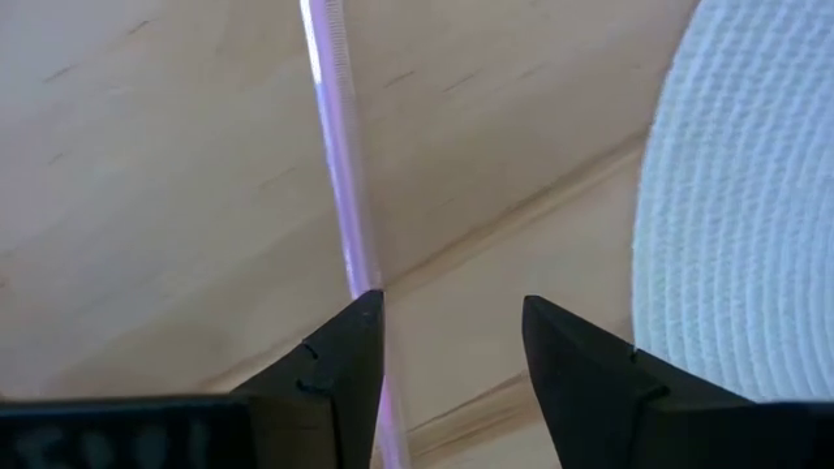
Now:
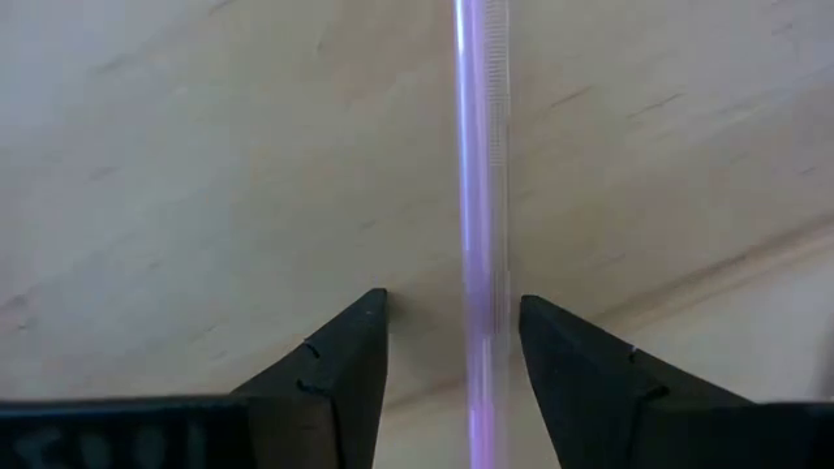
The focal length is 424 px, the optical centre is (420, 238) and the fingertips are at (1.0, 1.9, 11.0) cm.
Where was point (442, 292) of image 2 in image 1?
[324, 237]
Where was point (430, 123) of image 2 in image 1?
[298, 101]
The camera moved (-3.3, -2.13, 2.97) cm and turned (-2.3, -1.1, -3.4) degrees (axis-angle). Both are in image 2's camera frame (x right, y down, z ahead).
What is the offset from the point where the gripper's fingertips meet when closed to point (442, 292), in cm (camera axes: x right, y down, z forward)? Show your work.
Match in image 1: (324, 237)
Lens distortion: small
Corrected for the turn = (324, 237) rotated by (2.3, 1.1, 3.4) degrees = (333, 215)
Disparity in x = 333 - 442 = -109 px
Pixels from centre = 333 - 420 = -87 px
Depth = (focal length * move right - pixels from centre * move ahead) / disparity = (424 * (-3.3) - (-87) * 2.97) / (-109) = (-1399.2 - (-258.39)) / (-109) = -1140.81 / (-109) = 10.5 cm
Right of the camera = (x - centre x) * depth / focal length = (442 - 420) * 10.5 / 424 = 0.5 cm
Down from the camera = (y - centre y) * depth / focal length = (292 - 238) * 10.5 / 424 = 1.3 cm
Offset = (right, down, depth) - fingertips = (0.5, 1.3, 10.5) - (1.0, 1.9, 11.0) = (-0.5, -0.6, -0.5) cm
Would closing now pinch that exact spot? yes
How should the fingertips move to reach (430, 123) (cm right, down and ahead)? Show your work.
Match in image 1: (298, 101)
Lens distortion: small
Corrected for the turn = (298, 101) rotated by (2.3, 1.1, 3.4) degrees = (314, 76)
Disparity in x = 314 - 430 = -116 px
Pixels from centre = 314 - 420 = -106 px
Depth = (focal length * move right - pixels from centre * move ahead) / disparity = (424 * (-3.3) - (-106) * 2.97) / (-116) = (-1399.2 - (-314.82)) / (-116) = -1084.38 / (-116) = 9.3 cm
Right of the camera = (x - centre x) * depth / focal length = (430 - 420) * 9.3 / 424 = 0.2 cm
Down from the camera = (y - centre y) * depth / focal length = (123 - 238) * 9.3 / 424 = -2.5 cm
Offset = (right, down, depth) - fingertips = (0.2, -2.5, 9.3) - (1.0, 1.9, 11.0) = (-0.8, -4.4, -1.7) cm
Would closing now pinch that exact spot? no
